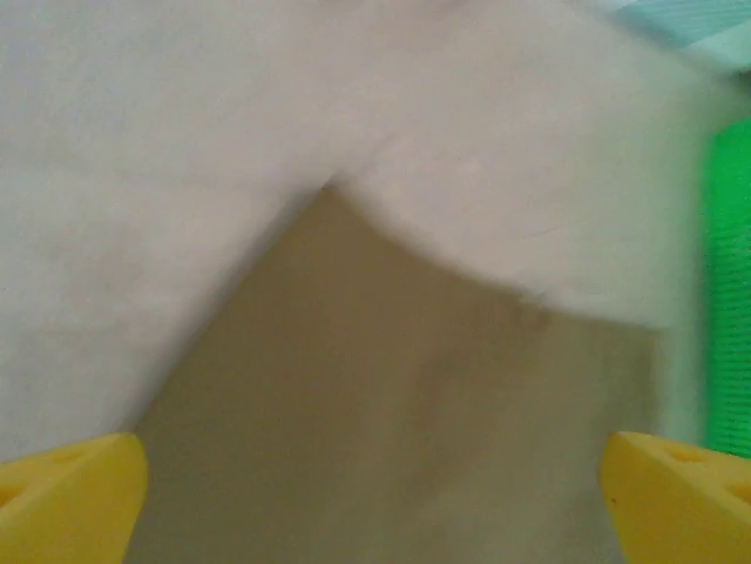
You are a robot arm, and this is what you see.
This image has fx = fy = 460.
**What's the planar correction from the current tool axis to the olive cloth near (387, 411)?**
right 0.009 metres and down 0.093 metres

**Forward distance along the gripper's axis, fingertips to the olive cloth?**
about 0.119 metres

